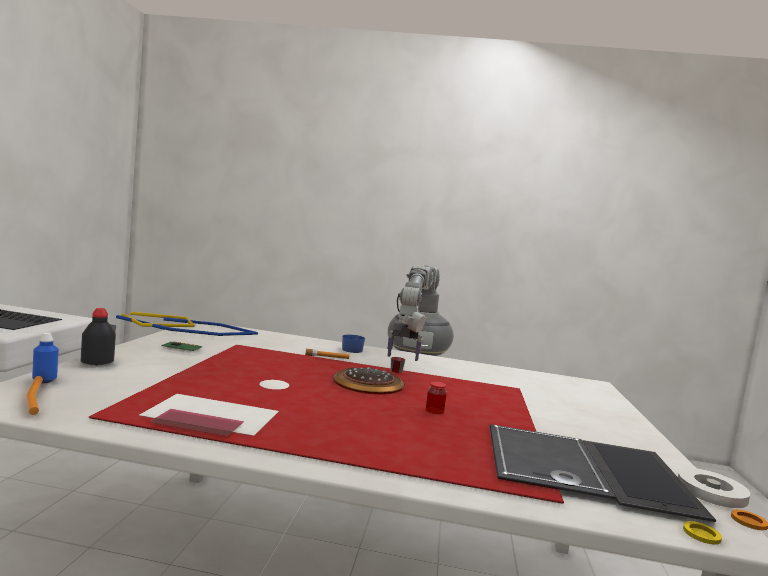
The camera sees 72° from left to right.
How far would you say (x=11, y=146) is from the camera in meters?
2.85

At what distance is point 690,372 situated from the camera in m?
3.51

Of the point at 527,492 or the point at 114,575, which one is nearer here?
the point at 527,492

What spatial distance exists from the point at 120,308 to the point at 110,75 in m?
1.64

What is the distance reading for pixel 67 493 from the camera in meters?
2.30

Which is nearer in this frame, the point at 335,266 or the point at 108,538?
the point at 108,538

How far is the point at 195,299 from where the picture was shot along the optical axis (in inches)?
155.76

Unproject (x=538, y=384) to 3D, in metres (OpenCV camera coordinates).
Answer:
(0.610, 0.381, 2.093)

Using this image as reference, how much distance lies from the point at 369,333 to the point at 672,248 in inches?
82.34

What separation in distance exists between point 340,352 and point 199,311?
6.924 ft

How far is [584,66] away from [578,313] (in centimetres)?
160.6

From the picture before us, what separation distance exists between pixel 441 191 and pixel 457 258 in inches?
18.53

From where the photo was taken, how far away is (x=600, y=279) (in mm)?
3532

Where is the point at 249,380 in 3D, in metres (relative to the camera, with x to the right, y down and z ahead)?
(-0.429, 0.295, 1.694)

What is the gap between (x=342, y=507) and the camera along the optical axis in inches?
96.45

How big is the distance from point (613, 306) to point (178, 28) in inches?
141.29

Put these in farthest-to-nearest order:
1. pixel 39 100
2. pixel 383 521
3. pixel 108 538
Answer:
pixel 39 100
pixel 383 521
pixel 108 538

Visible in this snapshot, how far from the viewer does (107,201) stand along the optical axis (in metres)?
3.68

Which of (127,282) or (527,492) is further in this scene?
(127,282)

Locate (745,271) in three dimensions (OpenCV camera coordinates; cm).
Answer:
(231.7, -10.6, 340.1)

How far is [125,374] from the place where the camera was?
64.21 inches

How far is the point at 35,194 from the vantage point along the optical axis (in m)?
3.05

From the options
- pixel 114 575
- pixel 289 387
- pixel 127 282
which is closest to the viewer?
pixel 289 387
